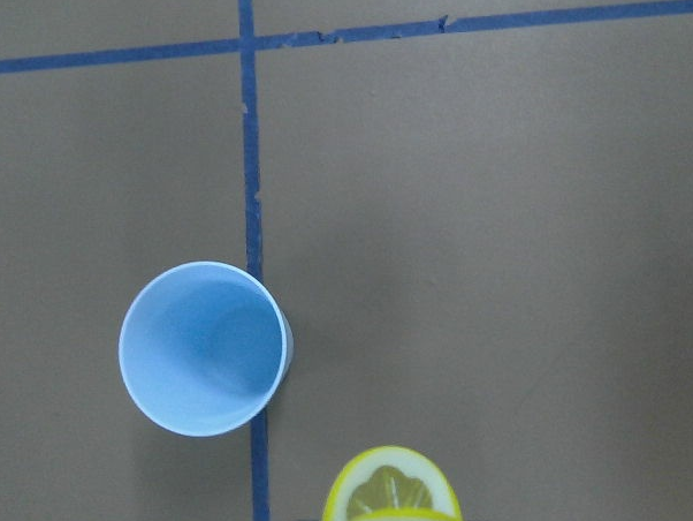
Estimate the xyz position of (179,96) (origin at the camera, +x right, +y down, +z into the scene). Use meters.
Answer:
(-0.109, -0.106, 0.346)

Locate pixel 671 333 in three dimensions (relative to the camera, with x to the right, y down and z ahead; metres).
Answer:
(0.189, 0.043, 0.309)

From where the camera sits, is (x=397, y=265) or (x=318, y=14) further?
(x=318, y=14)

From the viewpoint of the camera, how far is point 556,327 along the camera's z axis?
31.3 centimetres

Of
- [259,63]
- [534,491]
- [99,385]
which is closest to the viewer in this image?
[534,491]

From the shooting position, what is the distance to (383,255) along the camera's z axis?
324mm

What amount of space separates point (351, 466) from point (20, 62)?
0.35m

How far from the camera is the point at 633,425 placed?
0.993 feet

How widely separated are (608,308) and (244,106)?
0.26 metres

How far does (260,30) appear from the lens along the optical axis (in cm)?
34.9

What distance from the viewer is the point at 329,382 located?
31.4cm

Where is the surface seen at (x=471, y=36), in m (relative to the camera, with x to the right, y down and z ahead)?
(0.080, -0.143, 0.341)

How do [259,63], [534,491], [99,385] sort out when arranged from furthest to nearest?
1. [259,63]
2. [99,385]
3. [534,491]

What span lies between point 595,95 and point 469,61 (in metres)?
0.08

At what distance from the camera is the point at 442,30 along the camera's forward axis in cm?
34.3

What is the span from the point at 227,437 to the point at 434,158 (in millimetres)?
210

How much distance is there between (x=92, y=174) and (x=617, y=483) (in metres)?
0.37

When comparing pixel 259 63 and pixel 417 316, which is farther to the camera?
pixel 259 63

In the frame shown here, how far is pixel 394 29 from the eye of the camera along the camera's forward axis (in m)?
0.34

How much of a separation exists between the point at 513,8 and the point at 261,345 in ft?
0.87

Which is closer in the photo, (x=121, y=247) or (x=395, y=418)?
(x=395, y=418)

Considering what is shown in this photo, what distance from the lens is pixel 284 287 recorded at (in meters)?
0.32

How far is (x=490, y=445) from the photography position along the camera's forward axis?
30.5cm
